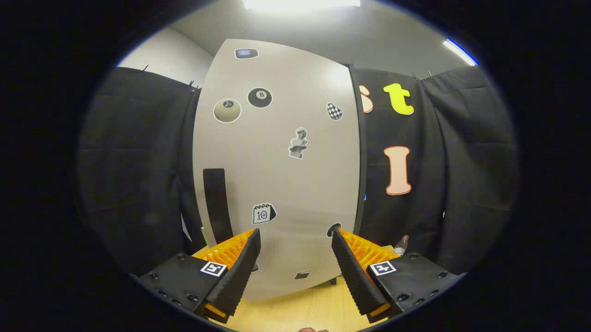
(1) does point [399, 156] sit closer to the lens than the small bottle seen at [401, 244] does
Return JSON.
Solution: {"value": false}
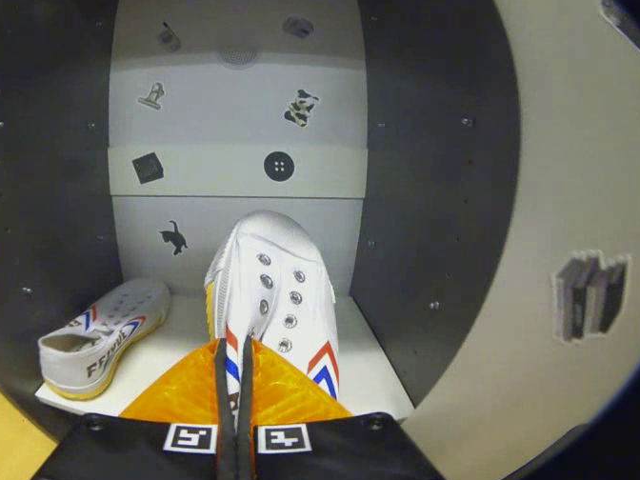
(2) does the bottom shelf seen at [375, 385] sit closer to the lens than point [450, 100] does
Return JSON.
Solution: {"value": false}
